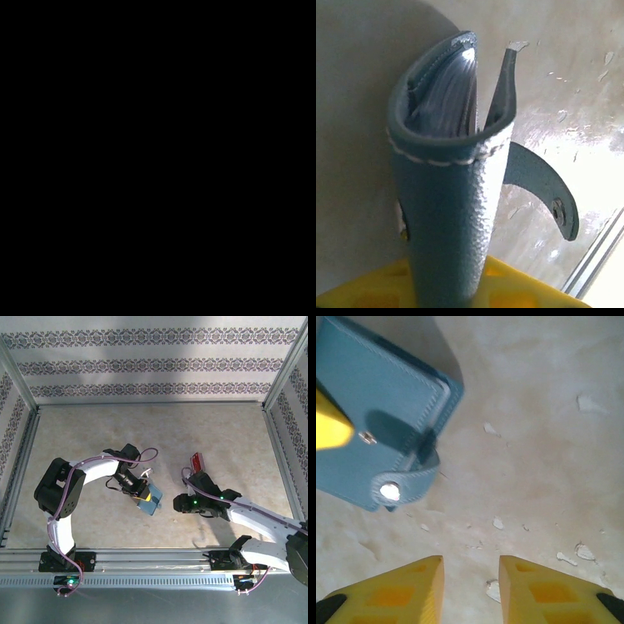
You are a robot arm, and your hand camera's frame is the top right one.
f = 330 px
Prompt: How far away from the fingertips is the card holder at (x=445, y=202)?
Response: 4.9cm

